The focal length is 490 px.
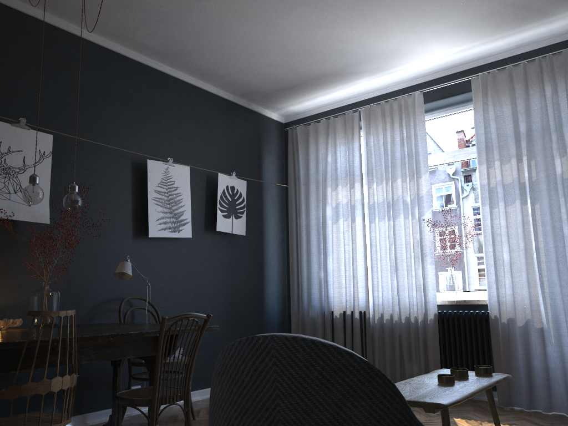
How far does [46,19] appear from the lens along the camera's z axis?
3654 millimetres

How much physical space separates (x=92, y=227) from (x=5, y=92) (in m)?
1.11

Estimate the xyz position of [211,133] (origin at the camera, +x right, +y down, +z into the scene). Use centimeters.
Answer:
(-72, -87, 491)

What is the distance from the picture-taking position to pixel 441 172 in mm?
4825

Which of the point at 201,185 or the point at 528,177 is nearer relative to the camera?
the point at 528,177

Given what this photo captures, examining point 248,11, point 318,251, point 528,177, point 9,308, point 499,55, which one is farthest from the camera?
point 318,251

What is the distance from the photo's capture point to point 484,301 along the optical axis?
4188 mm

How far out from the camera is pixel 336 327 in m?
4.90

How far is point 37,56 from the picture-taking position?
3.58 meters

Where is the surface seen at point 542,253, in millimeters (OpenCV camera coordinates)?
(1997, 250, 3796)

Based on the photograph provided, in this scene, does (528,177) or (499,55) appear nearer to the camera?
(528,177)

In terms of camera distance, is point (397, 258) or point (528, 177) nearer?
point (528, 177)

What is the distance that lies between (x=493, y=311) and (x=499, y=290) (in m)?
0.18

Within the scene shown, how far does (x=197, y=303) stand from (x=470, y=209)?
8.83 feet

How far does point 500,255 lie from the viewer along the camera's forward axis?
13.1 feet

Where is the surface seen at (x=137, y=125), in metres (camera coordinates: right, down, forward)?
(-1.26, -0.82, 4.21)

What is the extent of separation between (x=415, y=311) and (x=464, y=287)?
550 millimetres

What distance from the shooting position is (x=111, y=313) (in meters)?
3.83

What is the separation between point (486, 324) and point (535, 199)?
1092 mm

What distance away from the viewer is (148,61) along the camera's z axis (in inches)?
172

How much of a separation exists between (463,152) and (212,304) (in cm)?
279

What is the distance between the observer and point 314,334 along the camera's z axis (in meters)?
5.11

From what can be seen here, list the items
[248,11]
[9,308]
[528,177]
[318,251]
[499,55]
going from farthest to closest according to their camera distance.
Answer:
1. [318,251]
2. [499,55]
3. [528,177]
4. [248,11]
5. [9,308]
